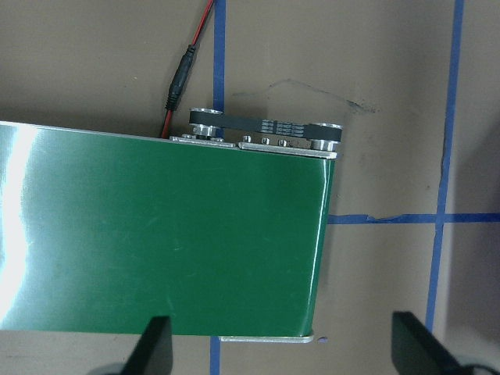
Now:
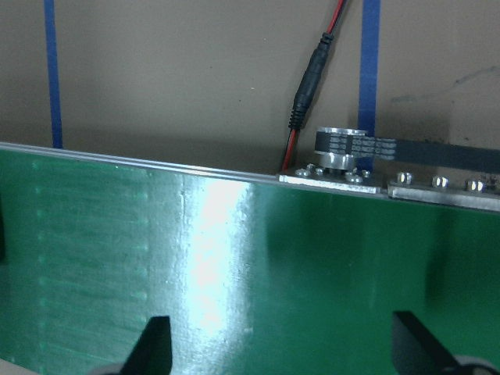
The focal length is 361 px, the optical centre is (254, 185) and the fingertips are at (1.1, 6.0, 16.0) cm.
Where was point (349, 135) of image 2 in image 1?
[212, 113]
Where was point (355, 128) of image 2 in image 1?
[215, 109]
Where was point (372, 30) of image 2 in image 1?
[220, 47]
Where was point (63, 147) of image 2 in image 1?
out of view
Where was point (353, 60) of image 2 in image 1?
[209, 66]
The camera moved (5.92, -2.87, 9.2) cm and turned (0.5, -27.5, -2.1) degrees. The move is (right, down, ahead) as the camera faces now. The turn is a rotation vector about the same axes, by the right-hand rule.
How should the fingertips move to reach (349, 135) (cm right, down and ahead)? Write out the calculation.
Match in image 1: (212, 113)
Lens distortion: small
With the camera's turn undone = (212, 113) rotated by (-0.5, 27.5, 2.1) degrees = (394, 114)
Shift in x = 394 - 349 = 45 px
Pixels from centre = 394 - 254 = 140 px
Depth = (focal length · move right - pixels from centre · move ahead) / shift = (361 · 5.92 - 140 · 9.2) / 45 = (2137.12 - 1288) / 45 = 849.12 / 45 = 18.9 cm
Right of the camera = (x - centre x) · depth / focal length = (349 - 254) · 18.9 / 361 = 5.0 cm
Down from the camera = (y - centre y) · depth / focal length = (135 - 185) · 18.9 / 361 = -2.6 cm
From the fingertips = (right, down, depth) - fingertips = (5.0, -2.6, 18.9) - (1.1, 6.0, 16.0) = (3.9, -8.6, 2.9) cm
If I closed now, would that point be between the fingertips? no
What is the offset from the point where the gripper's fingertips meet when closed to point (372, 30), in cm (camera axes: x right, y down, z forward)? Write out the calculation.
Match in image 1: (220, 47)
Lens distortion: small
With the camera's turn undone = (220, 47) rotated by (-0.5, 27.5, 2.1) degrees = (406, 42)
Shift in x = 406 - 372 = 34 px
Pixels from centre = 406 - 254 = 152 px
Depth = (focal length · move right - pixels from centre · move ahead) / shift = (361 · 5.92 - 152 · 9.2) / 34 = (2137.12 - 1398.4) / 34 = 738.72 / 34 = 21.7 cm
Right of the camera = (x - centre x) · depth / focal length = (372 - 254) · 21.7 / 361 = 7.1 cm
Down from the camera = (y - centre y) · depth / focal length = (30 - 185) · 21.7 / 361 = -9.3 cm
From the fingertips = (right, down, depth) - fingertips = (7.1, -9.3, 21.7) - (1.1, 6.0, 16.0) = (6.0, -15.3, 5.7) cm
If I closed now, would that point be between the fingertips? no
